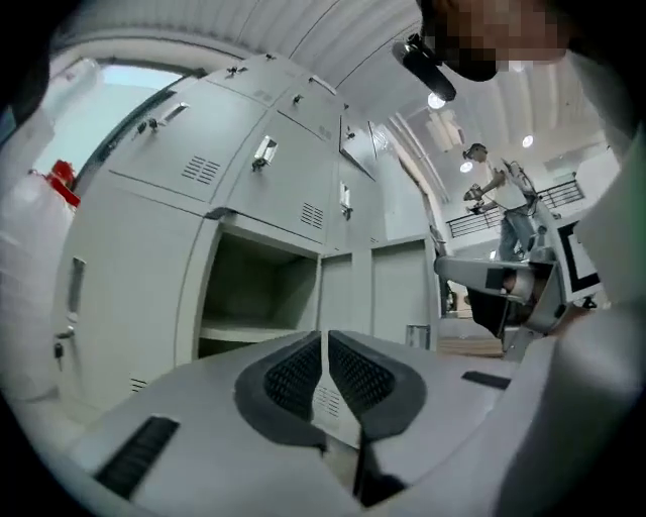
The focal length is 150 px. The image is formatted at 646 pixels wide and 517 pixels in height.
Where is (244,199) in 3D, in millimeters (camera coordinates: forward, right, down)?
(299, -171, -127)

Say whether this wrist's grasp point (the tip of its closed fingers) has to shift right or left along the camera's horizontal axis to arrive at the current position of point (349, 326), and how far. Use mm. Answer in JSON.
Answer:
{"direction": "right", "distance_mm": 45}

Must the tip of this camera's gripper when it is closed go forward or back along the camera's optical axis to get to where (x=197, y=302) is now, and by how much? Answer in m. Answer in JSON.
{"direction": "forward", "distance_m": 0.101}

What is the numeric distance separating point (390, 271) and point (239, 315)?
1.887ft

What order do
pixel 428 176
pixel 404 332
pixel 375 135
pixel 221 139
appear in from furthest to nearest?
pixel 428 176 → pixel 375 135 → pixel 221 139 → pixel 404 332

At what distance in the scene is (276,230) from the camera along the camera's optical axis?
332 millimetres

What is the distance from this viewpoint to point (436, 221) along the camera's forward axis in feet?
15.167

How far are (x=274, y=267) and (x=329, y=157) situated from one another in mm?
519

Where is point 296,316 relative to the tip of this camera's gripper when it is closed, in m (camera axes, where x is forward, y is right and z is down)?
(0.346, -0.093, 0.131)

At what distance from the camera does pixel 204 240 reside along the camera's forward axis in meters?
0.237

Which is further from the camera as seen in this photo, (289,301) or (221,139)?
(289,301)

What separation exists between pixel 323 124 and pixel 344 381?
2.671 feet

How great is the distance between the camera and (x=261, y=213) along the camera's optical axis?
317 mm

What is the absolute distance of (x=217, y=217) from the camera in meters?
0.211

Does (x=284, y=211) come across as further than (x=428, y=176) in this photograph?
No

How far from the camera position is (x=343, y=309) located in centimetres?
31.5

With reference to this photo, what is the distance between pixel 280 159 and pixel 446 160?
587.1 cm

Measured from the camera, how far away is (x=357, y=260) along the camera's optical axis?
1.026ft

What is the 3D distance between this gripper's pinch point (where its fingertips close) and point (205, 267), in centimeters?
25.2

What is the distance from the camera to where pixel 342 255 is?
34.8 centimetres

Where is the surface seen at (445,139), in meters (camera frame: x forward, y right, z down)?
(3.082, 3.600, -3.486)

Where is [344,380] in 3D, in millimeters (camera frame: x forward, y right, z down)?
(79, 13, 76)

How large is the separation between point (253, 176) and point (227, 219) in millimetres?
132

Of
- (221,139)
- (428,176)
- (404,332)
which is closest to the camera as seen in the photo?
(404,332)

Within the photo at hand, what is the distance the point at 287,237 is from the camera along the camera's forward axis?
34.5 cm

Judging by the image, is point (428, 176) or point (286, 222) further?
point (428, 176)

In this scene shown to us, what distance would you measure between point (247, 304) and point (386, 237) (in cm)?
65.3
